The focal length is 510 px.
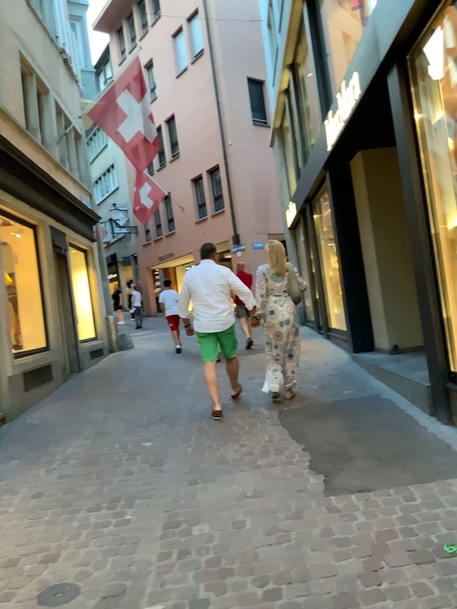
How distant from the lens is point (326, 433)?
407cm

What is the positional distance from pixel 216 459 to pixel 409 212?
7.89 ft

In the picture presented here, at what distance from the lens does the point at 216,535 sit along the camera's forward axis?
2.70 metres

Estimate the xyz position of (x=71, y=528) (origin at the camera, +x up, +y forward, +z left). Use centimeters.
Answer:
(-136, 298, 92)

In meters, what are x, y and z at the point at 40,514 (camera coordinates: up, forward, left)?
(-1.38, 3.22, 1.19)

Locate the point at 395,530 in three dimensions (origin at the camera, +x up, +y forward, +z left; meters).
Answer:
(-1.14, 2.47, -0.82)

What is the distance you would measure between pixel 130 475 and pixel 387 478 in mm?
1827

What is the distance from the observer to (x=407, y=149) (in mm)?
3953

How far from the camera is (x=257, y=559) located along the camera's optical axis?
2.42 m

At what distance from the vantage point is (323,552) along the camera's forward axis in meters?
2.39

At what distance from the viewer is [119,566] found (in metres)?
2.54

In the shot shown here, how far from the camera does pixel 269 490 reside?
316cm

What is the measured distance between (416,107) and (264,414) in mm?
2994

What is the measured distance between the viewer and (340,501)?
9.35ft

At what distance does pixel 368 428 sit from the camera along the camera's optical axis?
402 centimetres
